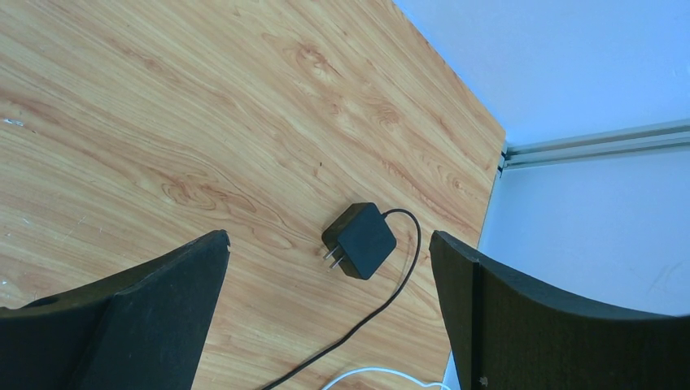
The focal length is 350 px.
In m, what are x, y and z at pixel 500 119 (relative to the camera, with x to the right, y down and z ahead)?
(0.265, -0.124, 0.584)

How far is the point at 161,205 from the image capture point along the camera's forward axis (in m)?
0.281

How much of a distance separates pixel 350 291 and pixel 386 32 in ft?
1.053

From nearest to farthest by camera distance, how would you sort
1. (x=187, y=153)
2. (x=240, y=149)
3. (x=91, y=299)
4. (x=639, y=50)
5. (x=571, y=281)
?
(x=91, y=299), (x=187, y=153), (x=240, y=149), (x=639, y=50), (x=571, y=281)

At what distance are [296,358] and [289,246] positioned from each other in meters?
0.111

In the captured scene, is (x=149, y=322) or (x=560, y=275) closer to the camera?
(x=149, y=322)

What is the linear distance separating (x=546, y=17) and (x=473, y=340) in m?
0.438

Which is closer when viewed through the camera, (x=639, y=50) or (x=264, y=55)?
(x=264, y=55)

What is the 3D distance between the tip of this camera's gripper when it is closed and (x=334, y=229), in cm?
21.3

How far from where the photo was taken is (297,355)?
1.133 ft

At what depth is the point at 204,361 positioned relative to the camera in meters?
0.294

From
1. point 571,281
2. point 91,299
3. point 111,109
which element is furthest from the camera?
point 571,281

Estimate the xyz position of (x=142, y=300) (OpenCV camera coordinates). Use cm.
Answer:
(-4.9, 2.7, 8.6)

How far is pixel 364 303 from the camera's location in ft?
1.307

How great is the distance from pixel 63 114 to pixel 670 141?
675 millimetres

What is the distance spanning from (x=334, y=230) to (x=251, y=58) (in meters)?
0.187

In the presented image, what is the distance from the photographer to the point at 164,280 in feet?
0.316

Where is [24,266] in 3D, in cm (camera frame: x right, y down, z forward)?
(-21.1, 4.9, 23.0)

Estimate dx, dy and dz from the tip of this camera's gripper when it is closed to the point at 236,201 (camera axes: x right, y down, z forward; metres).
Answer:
(-0.090, -0.011, 0.168)

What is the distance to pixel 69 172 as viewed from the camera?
0.810 feet

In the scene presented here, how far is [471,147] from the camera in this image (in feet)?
1.768

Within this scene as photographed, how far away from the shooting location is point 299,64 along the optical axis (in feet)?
1.192

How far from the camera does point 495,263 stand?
0.104 metres

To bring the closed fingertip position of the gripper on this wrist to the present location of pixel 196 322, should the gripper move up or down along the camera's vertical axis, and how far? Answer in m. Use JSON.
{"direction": "down", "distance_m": 0.024}

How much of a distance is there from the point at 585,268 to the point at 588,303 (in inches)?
19.89

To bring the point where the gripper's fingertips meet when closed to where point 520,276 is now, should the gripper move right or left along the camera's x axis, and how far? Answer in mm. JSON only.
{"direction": "right", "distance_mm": 54}

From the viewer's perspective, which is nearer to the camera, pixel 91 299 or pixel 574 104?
pixel 91 299
